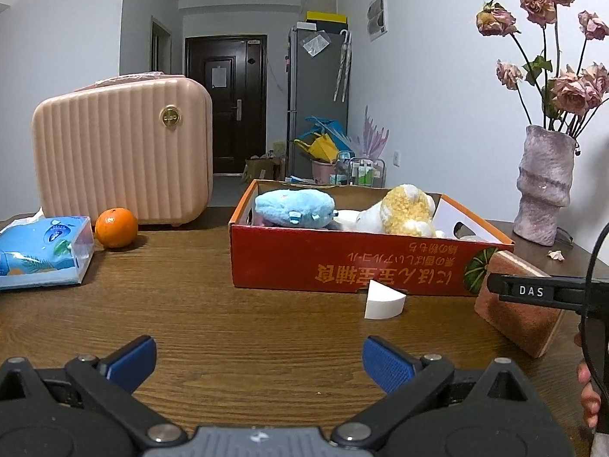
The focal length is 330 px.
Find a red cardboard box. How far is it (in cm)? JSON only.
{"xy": [268, 257], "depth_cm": 32.3}
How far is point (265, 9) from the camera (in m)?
3.627
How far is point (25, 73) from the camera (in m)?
2.027
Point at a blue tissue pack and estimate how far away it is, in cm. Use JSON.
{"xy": [51, 251], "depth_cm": 31.3}
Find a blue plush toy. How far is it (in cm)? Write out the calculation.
Pixel: (284, 208)
Opposite edges: (255, 206), (334, 209)
Span in pixels = sqrt((334 - 255)**2 + (209 - 206)**2) = 79 px
Actual span ~ 8.6 cm
Distance = focal length * actual span / span in pixels = 330 * 8.6 / 79 = 35.9 cm
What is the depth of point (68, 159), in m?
0.437
